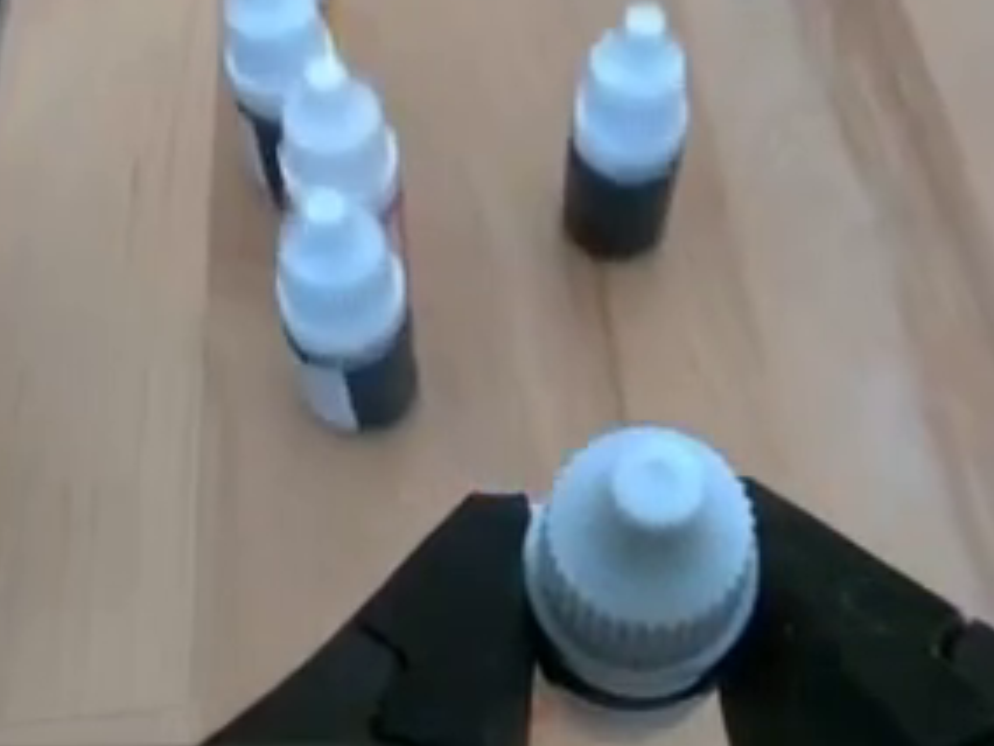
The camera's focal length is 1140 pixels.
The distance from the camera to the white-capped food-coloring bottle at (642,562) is 81 millimetres.
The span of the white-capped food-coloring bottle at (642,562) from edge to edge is 18 millimetres.
